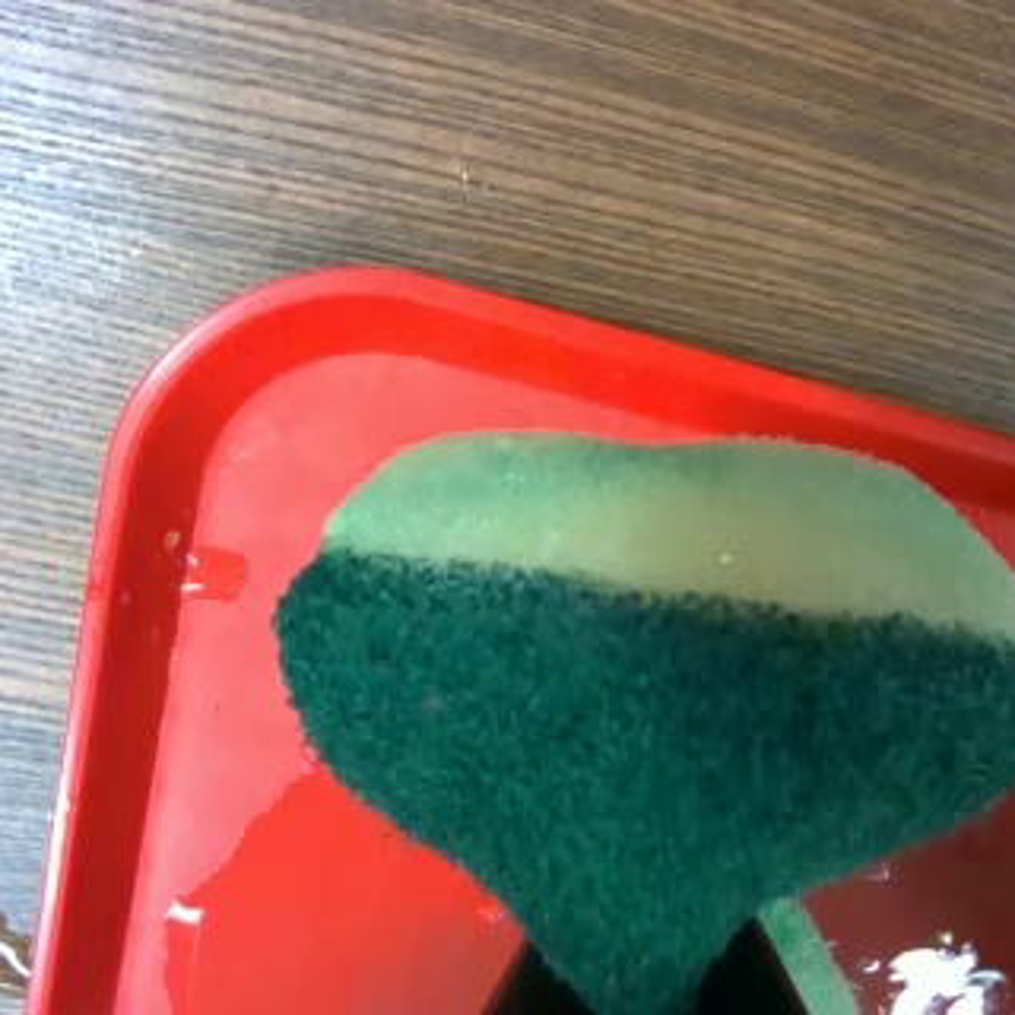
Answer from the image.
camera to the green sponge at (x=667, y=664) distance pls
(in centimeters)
The camera is separated from the green sponge at (x=667, y=664) by 6.7 cm.
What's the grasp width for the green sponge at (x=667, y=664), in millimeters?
The real-world width of the green sponge at (x=667, y=664) is close to 44 mm.
